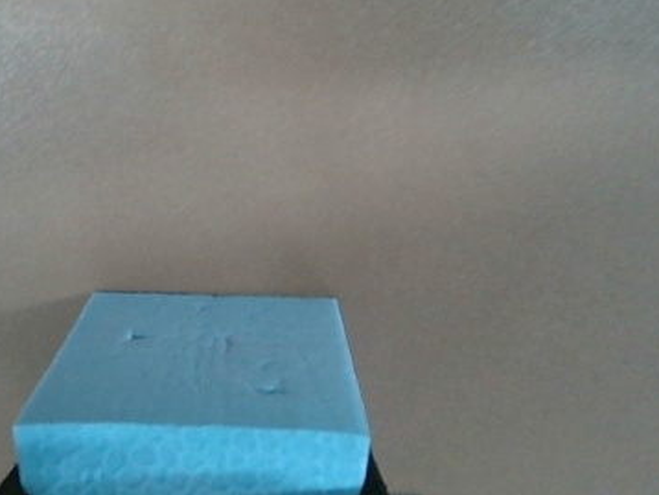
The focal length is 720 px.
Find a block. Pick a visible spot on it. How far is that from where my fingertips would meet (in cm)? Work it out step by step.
Where the fingertips would meet: pixel (202, 479), depth ≈ 16.4 cm
Block: pixel (190, 437), depth ≈ 11.7 cm
Ahead = object depth - fingertip depth = 11.7 - 16.4 = -4.7 cm
Right of the fingertips ≈ 0.1 cm
Down from the fingertips ≈ -2.5 cm
Straight-line distance = sqrt(ahead^2 + right^2 + down^2) = sqrt((-4.7)^2 + 0.1^2 + (-2.5)^2) = 5.3 cm
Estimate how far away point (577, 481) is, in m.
0.185
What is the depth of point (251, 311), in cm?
16.4
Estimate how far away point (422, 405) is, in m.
0.181
